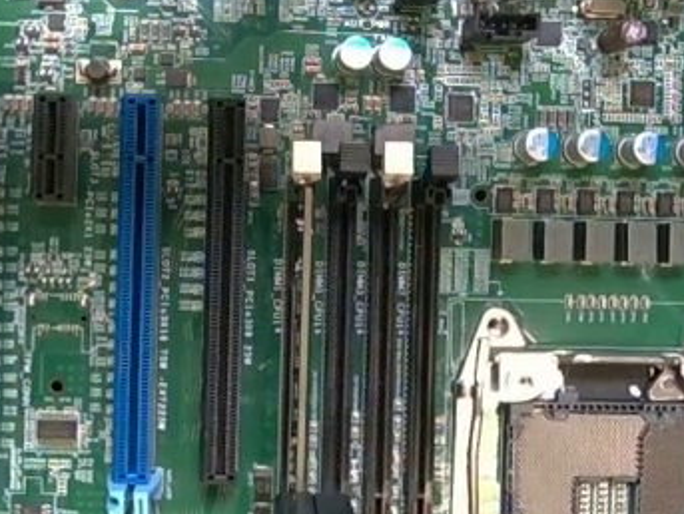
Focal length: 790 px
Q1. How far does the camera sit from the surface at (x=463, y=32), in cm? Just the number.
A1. 19.7

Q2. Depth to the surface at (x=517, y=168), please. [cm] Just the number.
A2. 20.3

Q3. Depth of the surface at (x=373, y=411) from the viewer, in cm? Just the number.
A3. 19.7

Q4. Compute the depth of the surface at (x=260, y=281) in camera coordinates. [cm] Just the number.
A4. 19.4

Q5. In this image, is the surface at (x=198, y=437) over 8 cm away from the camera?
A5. Yes

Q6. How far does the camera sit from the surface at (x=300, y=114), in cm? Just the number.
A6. 19.4

